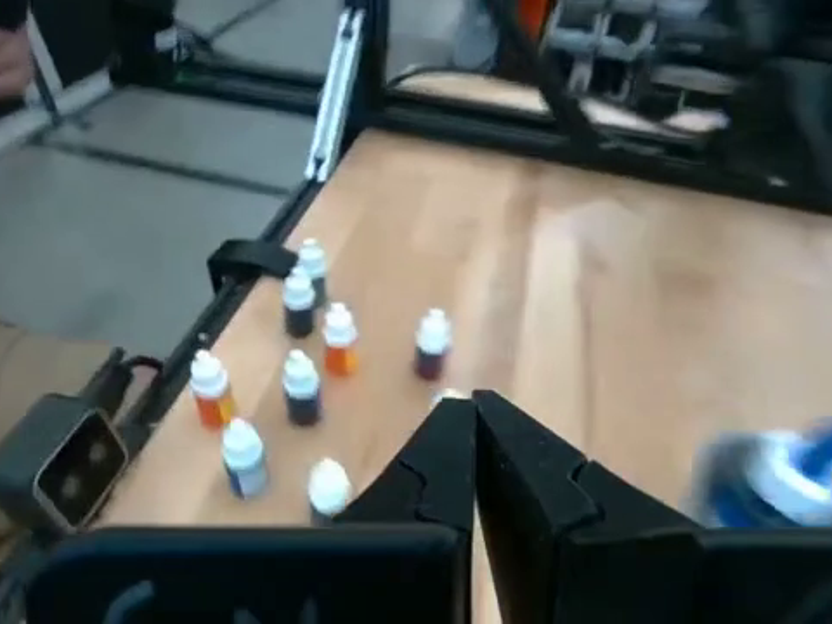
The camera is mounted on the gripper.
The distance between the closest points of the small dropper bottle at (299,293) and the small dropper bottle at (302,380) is 5.6 centimeters.
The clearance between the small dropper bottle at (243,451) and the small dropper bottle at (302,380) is 3.3 centimeters.
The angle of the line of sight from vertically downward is 46°.
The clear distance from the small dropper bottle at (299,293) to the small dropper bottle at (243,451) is 9.6 centimeters.
